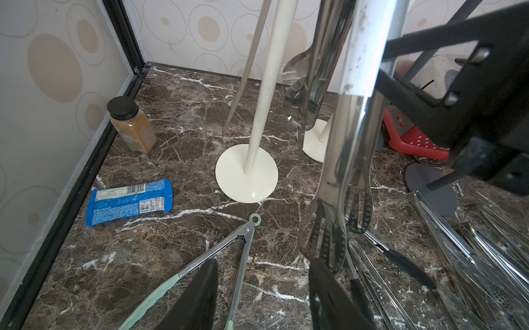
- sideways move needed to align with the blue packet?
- 23.2 cm to the left
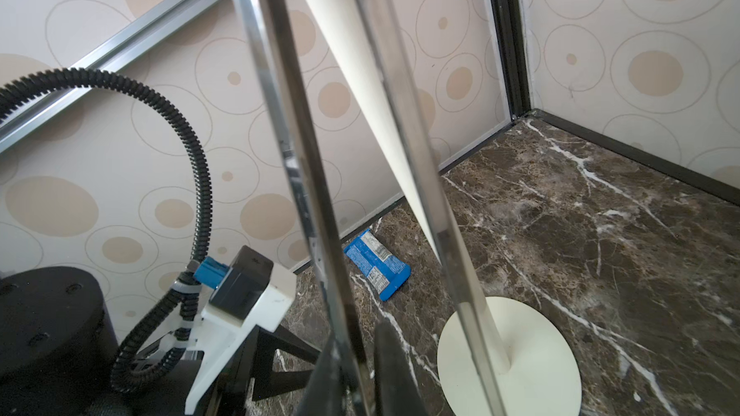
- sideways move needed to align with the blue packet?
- 3.7 cm to the right
